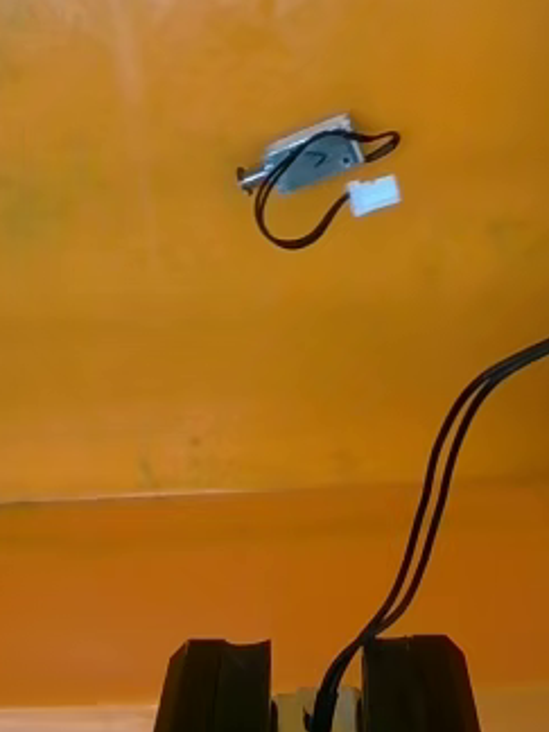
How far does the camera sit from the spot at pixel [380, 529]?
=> Its depth is about 22.6 cm.
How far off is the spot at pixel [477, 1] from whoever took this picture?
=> Roughly 18.4 cm.
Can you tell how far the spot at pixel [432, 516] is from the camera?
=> Estimated at 22.9 cm.
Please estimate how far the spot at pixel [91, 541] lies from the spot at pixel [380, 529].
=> They're about 7.4 cm apart.
